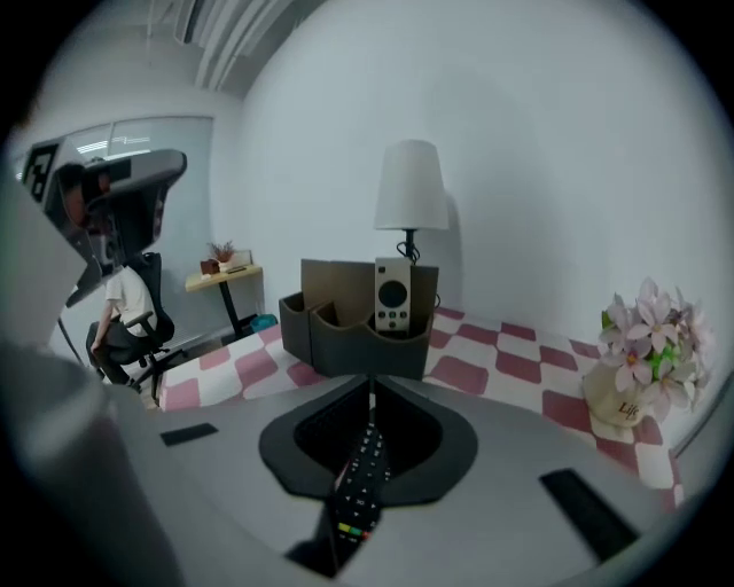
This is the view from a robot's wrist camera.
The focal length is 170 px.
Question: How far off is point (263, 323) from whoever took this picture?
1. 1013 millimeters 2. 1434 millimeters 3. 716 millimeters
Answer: 2. 1434 millimeters

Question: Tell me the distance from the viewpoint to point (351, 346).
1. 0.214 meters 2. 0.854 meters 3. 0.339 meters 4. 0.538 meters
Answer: 1. 0.214 meters

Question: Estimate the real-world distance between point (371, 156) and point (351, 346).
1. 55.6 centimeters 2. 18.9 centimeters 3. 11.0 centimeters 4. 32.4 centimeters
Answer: 1. 55.6 centimeters

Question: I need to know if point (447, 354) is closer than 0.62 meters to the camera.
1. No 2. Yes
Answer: 2. Yes

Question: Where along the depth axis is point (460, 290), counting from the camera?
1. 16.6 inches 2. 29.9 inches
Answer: 1. 16.6 inches

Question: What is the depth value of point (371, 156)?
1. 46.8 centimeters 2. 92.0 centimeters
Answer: 1. 46.8 centimeters

